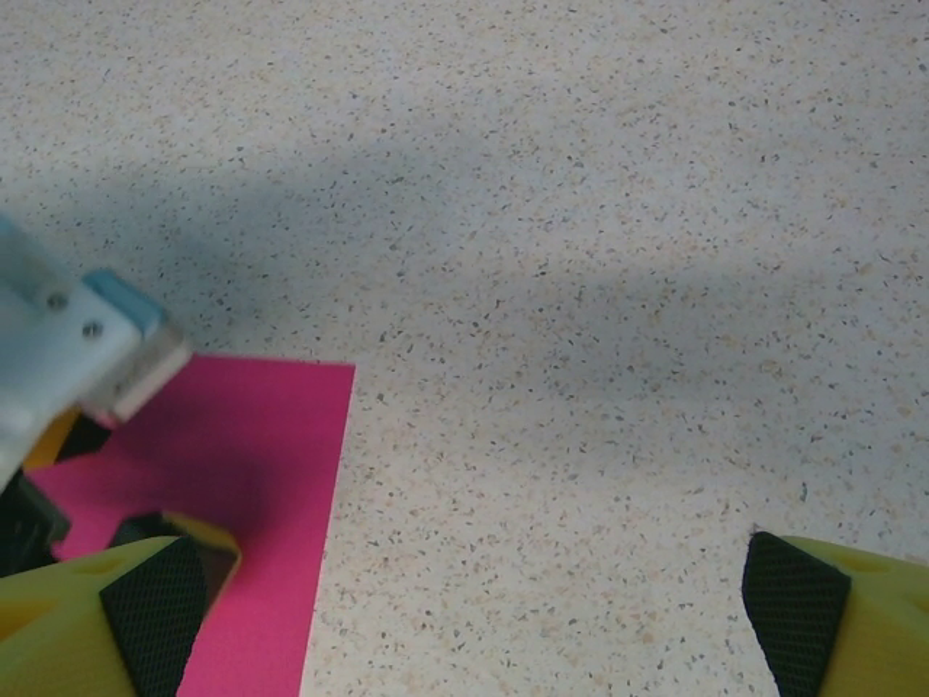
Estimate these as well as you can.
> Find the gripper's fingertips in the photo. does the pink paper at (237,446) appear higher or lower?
higher
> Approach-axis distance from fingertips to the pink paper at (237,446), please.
6.4in
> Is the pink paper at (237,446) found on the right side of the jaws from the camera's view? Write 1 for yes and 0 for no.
0
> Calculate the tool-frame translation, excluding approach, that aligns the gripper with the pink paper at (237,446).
left by 4.6in, down by 3.7in
